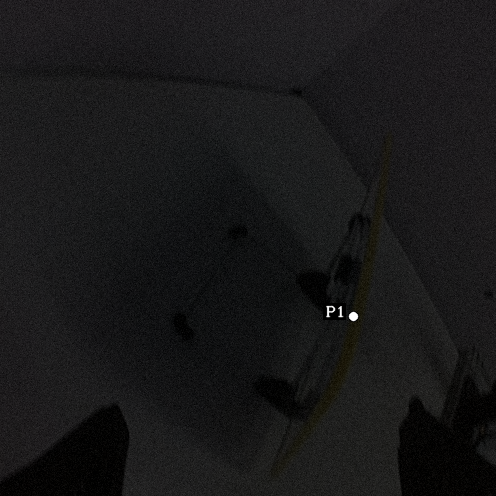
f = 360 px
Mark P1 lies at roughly 16 centimeters from the camera.
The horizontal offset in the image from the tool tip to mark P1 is 4 centimeters right.
